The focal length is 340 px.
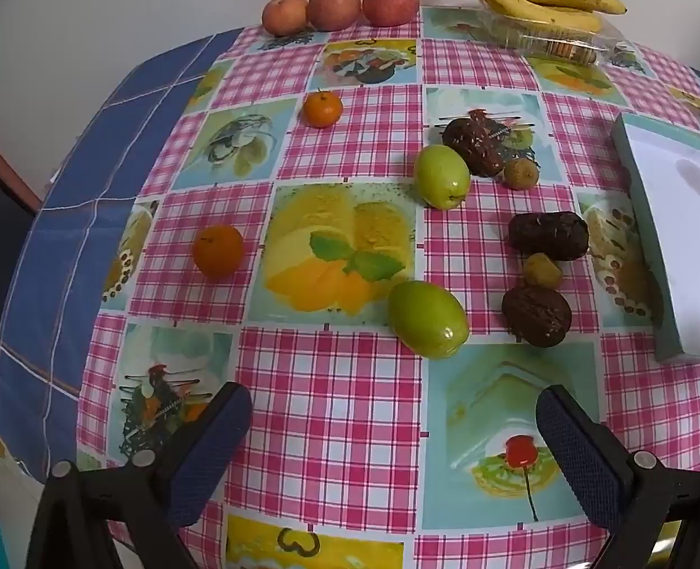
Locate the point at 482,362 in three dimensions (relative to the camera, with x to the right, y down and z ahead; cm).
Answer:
(7.8, 4.7, 19.1)

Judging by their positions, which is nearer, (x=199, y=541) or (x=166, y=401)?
(x=199, y=541)

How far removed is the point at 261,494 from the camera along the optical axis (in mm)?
179

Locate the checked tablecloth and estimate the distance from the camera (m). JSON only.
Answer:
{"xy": [329, 393], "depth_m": 0.200}

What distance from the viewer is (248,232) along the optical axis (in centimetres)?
25.9

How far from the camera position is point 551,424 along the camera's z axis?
3.27 inches

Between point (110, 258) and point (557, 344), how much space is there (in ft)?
1.278

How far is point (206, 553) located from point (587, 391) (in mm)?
274

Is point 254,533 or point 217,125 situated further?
point 217,125

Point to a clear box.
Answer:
(552, 39)

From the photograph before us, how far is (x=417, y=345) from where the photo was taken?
181 mm

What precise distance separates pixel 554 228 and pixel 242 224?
0.747 feet

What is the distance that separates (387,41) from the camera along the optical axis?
34.3 cm

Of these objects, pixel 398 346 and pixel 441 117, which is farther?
pixel 441 117

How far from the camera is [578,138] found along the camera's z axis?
246 mm

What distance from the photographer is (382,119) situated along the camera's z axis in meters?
0.286

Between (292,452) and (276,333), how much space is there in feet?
0.254

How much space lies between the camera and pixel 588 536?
0.415 ft

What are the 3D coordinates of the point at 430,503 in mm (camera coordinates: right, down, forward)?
(42, 124, 161)
